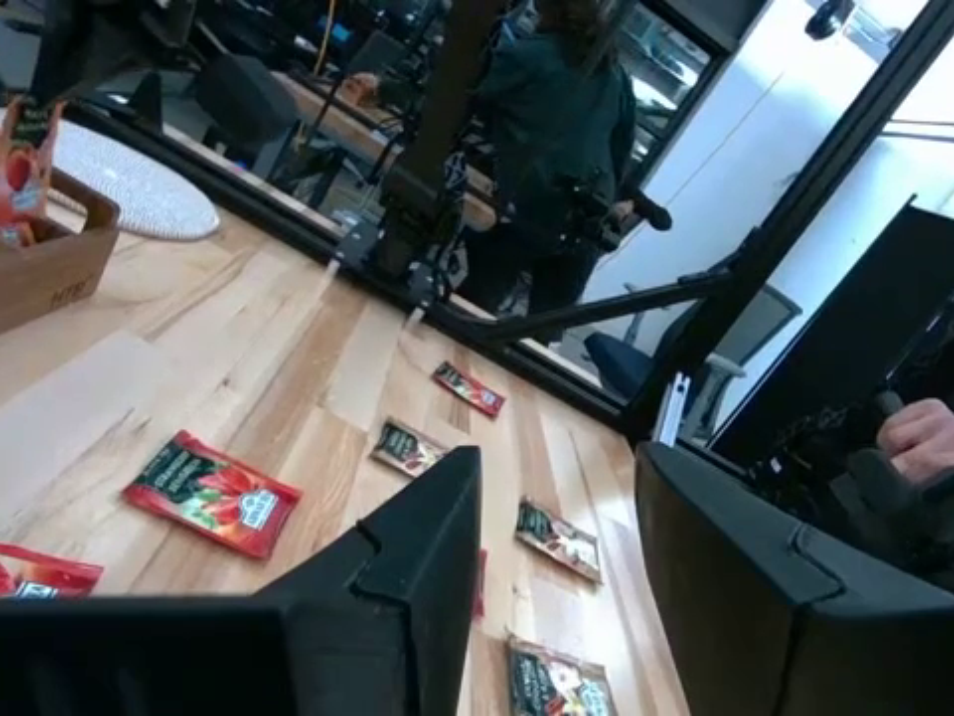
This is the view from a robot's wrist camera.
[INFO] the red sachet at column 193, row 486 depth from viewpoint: 0.329m
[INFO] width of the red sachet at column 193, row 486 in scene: 0.075m
